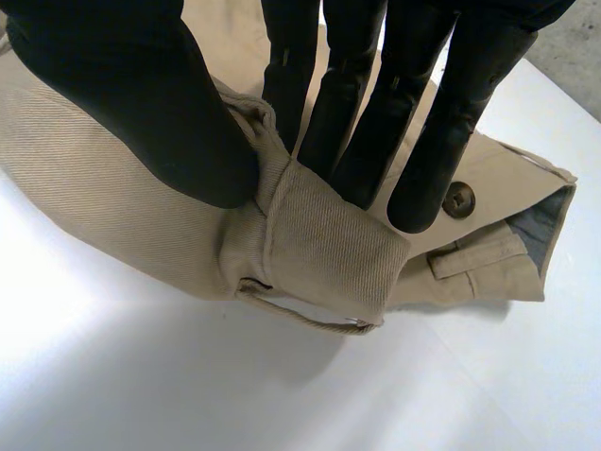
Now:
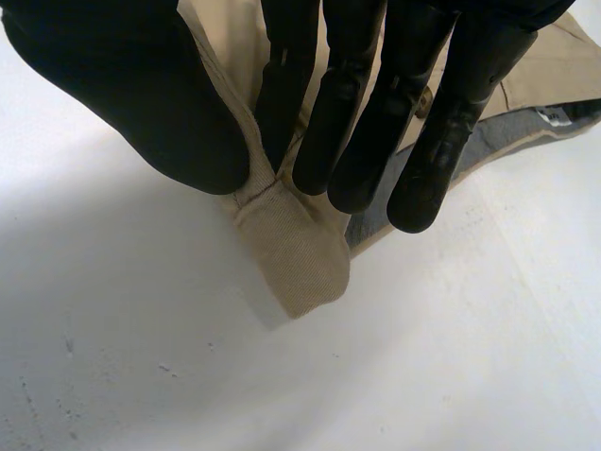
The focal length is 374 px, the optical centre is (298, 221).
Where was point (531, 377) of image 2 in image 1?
[435, 403]
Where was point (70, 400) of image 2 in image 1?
out of view
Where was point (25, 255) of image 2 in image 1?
out of view
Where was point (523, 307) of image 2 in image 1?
[414, 336]
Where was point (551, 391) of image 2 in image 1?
[459, 410]
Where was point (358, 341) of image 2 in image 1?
[240, 427]
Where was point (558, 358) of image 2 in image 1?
[460, 374]
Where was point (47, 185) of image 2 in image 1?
out of view
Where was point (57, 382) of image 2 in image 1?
out of view
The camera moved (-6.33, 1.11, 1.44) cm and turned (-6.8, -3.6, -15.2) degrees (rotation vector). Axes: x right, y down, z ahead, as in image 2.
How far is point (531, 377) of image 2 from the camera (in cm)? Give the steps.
Match in image 1: (435, 403)
Lens distortion: small
Corrected for the turn = (435, 403) rotated by (6.8, 3.6, 15.2) degrees = (408, 385)
Shift in x = 408 - 531 = -123 px
Pixels from centre = 408 - 298 = 110 px
Depth = (focal length · move right - pixels from centre · move ahead) / shift = (374 · (-6.33) - 110 · 1.44) / (-123) = (-2367.42 - 158.4) / (-123) = -2525.82 / (-123) = 20.5 cm
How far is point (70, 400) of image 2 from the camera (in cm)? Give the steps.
Match in image 1: out of view, so can't triangulate
Estimated depth ≈ 12.0 cm
